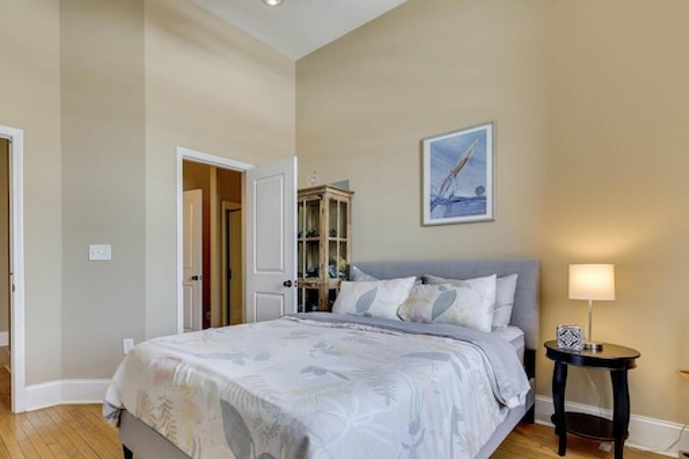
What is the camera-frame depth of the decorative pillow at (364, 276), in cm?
342.6
